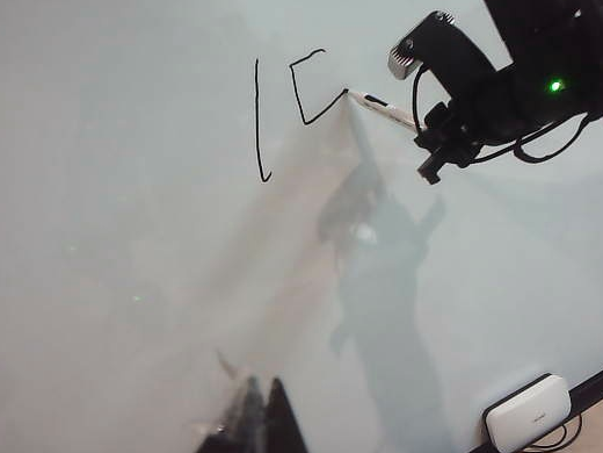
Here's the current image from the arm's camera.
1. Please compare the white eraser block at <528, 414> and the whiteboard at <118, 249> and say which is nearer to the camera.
the whiteboard
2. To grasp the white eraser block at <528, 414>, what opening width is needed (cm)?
approximately 6.5 cm
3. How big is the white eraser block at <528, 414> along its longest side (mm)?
approximately 128 mm
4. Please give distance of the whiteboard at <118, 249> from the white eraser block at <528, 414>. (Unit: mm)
approximately 558 mm
